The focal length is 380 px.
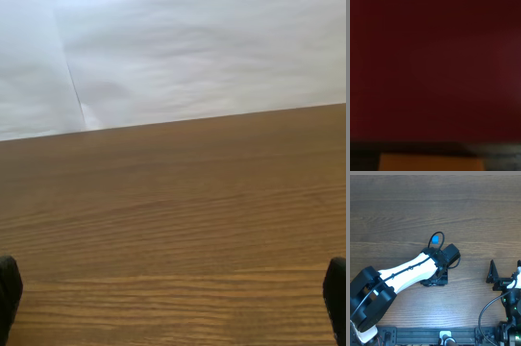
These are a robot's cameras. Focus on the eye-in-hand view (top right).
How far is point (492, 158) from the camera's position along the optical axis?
0.09 meters

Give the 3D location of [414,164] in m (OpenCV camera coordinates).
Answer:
(-0.005, 0.019, 0.090)

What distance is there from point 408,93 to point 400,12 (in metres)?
0.02

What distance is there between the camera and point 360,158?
92mm

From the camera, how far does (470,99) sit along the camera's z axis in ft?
0.26

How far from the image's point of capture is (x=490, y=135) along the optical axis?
0.277ft

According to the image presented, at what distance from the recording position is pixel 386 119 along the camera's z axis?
81 millimetres

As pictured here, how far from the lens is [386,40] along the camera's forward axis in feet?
0.24

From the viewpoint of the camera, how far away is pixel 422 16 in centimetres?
7.3

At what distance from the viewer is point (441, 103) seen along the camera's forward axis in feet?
0.26

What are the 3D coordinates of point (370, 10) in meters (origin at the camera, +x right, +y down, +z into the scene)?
(-0.013, -0.014, 0.073)

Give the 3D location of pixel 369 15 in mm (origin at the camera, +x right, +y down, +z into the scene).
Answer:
(-13, -13, 74)

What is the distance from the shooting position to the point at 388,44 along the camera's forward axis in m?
0.07
